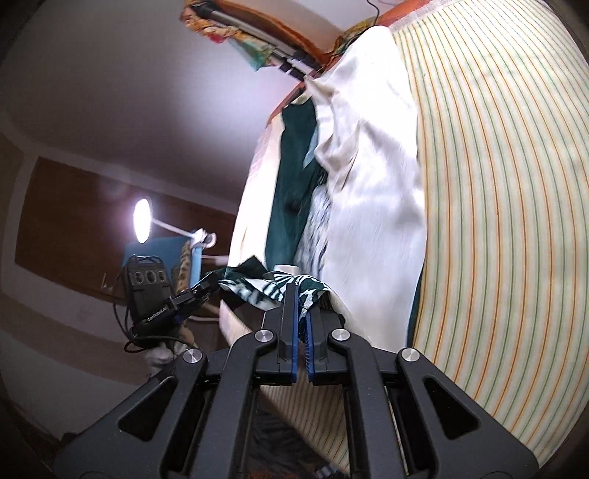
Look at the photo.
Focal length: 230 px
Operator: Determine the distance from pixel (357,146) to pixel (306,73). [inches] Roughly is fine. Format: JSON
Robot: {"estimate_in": 13}
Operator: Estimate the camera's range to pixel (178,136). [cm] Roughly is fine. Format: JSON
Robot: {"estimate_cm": 85}
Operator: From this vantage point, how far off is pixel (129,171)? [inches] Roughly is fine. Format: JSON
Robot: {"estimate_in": 51}
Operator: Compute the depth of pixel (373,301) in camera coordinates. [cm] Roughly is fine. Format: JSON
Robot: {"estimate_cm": 16}
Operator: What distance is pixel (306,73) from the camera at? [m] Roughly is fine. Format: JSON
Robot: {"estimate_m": 0.42}
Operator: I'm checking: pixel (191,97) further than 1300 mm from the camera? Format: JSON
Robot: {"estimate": false}
